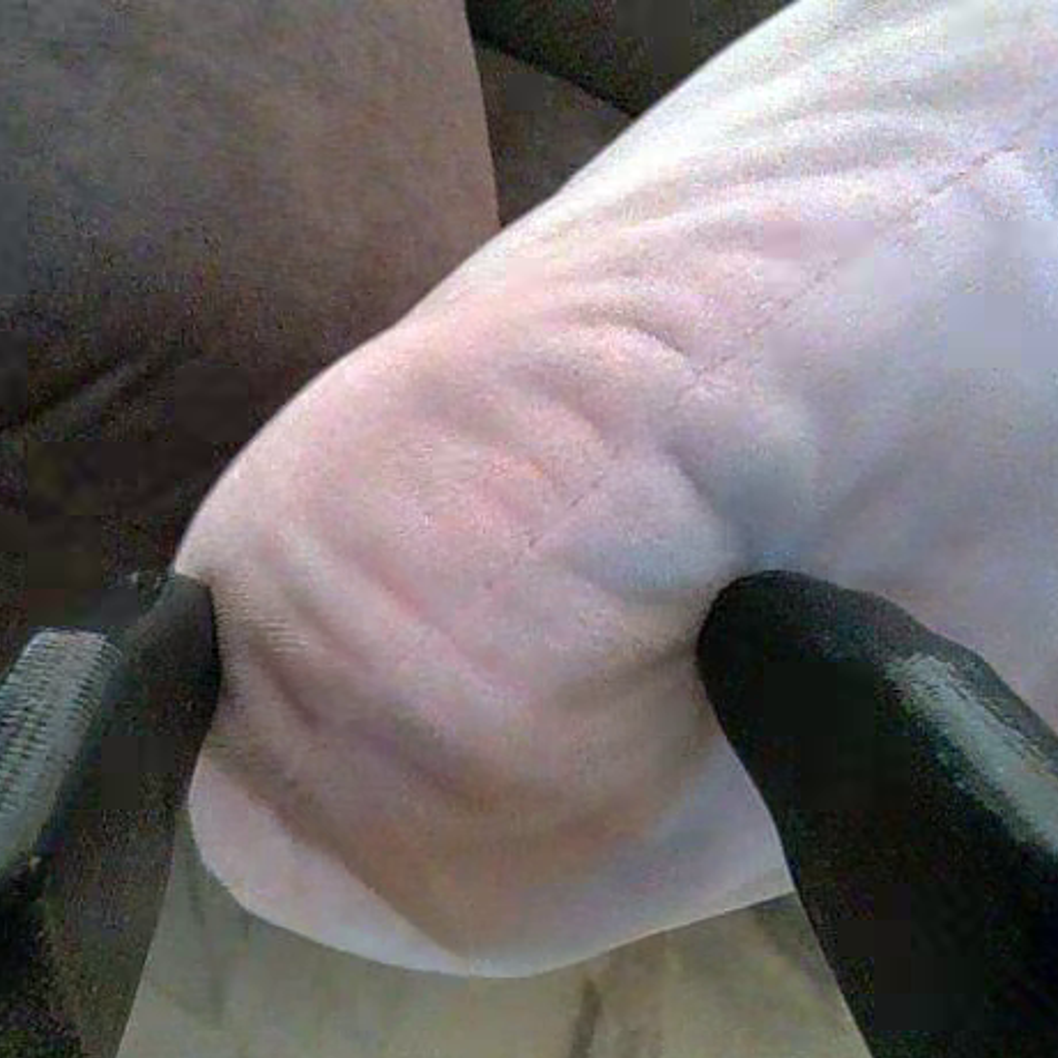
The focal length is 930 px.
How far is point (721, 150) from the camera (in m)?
0.11
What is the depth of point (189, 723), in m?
0.09
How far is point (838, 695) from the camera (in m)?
0.08
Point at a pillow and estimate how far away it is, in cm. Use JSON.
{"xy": [796, 334], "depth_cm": 8.8}
